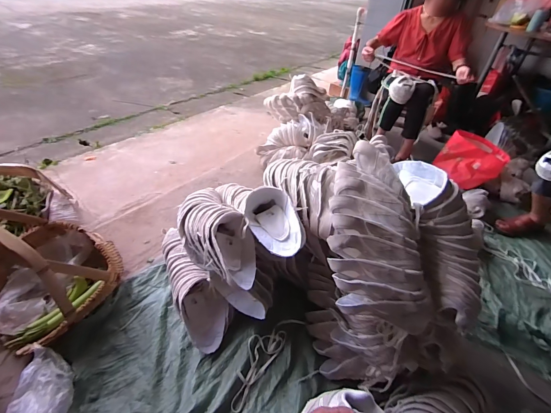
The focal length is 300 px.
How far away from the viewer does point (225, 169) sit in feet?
6.11

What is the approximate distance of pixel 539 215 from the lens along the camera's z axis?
164.0 centimetres

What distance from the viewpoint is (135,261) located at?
124.1 cm

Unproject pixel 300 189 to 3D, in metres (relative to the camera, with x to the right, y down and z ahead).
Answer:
(0.079, -0.052, 0.947)

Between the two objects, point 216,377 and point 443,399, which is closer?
point 443,399

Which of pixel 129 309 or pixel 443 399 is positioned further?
pixel 129 309

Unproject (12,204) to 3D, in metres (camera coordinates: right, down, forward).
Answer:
(-1.007, -0.008, 1.149)

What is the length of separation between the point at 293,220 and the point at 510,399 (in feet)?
2.98

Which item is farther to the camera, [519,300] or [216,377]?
[519,300]

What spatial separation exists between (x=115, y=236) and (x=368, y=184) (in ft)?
3.68

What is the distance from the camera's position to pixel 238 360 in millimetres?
931

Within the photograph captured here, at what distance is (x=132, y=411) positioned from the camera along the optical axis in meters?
0.81

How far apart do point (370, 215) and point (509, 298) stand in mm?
993

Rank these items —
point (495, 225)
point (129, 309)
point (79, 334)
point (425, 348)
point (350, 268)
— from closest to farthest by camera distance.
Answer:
point (350, 268) → point (425, 348) → point (79, 334) → point (129, 309) → point (495, 225)

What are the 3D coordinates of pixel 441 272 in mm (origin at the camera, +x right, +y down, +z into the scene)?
(423, 168, 768)

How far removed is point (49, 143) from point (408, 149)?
254.8cm

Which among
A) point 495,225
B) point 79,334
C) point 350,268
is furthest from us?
point 495,225

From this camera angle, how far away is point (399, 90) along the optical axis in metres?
1.78

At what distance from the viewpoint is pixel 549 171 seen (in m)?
1.29

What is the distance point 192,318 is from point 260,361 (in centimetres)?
25.9

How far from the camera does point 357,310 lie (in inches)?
28.91

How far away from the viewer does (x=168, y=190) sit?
164.3 cm

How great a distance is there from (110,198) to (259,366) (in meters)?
1.21
